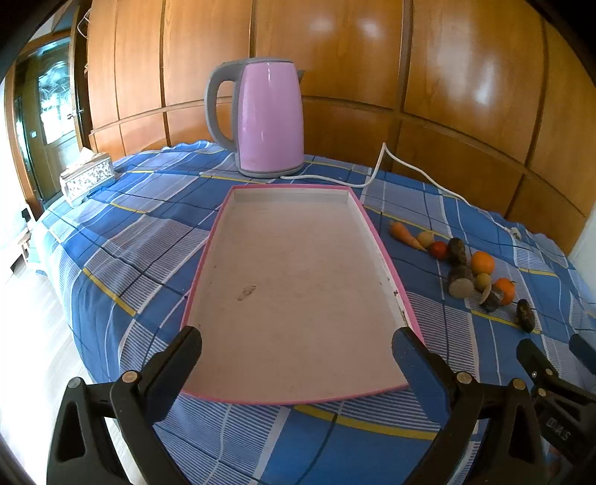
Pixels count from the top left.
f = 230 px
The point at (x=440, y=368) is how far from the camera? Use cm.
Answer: about 6.8 centimeters
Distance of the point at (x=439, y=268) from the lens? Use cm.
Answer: about 27.4 centimeters
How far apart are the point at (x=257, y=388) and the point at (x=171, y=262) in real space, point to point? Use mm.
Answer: about 182 millimeters
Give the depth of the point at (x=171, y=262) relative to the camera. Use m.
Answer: about 0.250 meters
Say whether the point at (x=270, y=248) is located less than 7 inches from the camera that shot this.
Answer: no
